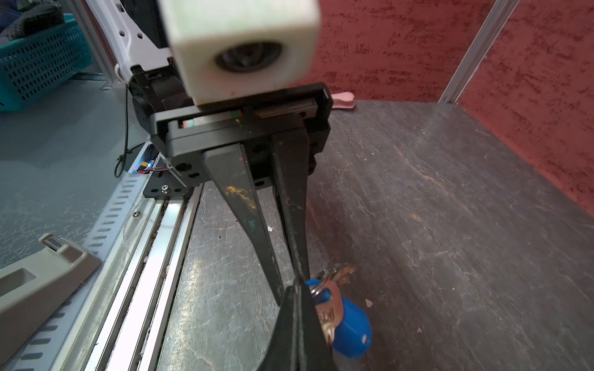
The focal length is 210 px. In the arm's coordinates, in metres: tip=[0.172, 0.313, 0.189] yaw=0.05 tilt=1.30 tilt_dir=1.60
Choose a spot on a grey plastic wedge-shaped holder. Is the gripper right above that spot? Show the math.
Grey plastic wedge-shaped holder: at (65, 272)
Going straight down, the gripper lands at: (279, 369)
Gap right in the picture: about -0.236 m
Gap up in the picture: about 0.066 m
Picture right, in the arm's axes = (cos(yaw), sin(yaw)) = (cos(0.05), sin(0.05)) = (0.999, 0.050)
Picture up, in the arm's axes = (-sin(yaw), cos(yaw)) = (-0.050, 0.999)
Move = gap right * picture right + gap up * picture up = -0.236 * (0.999, 0.050) + 0.066 * (-0.050, 0.999) = (-0.239, 0.054) m
New position = tip + move = (0.172, 0.313) + (-0.239, 0.054) = (-0.067, 0.367) m
Distance to move = sqrt((-0.239)^2 + 0.054^2) = 0.245 m
Lined up (within 0.02 m)? 0.245 >= 0.02, so no
